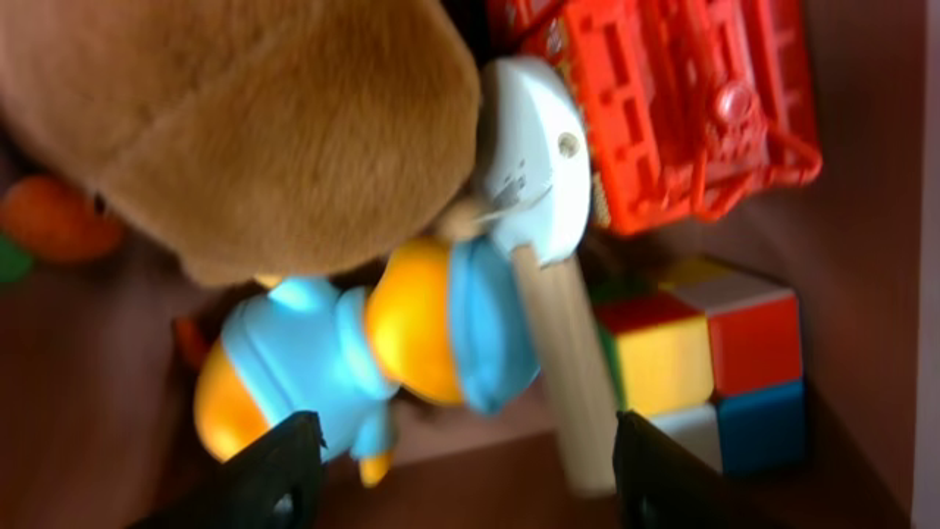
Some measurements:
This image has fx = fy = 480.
Q: how far are the fingertips from the brown plush near (262, 119)?
6.8 cm.
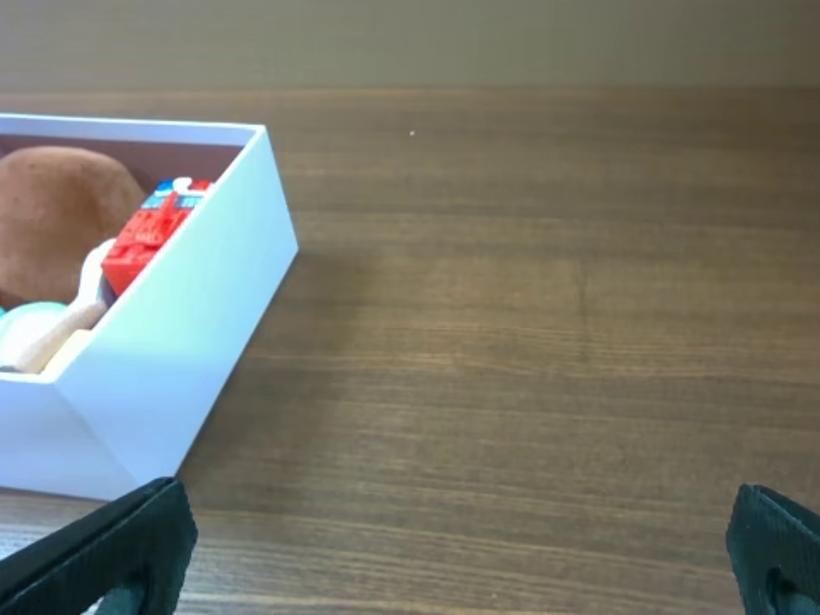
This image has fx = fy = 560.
Q: how far are the fingertips from the brown plush near (57, 199)?
30.5 cm.
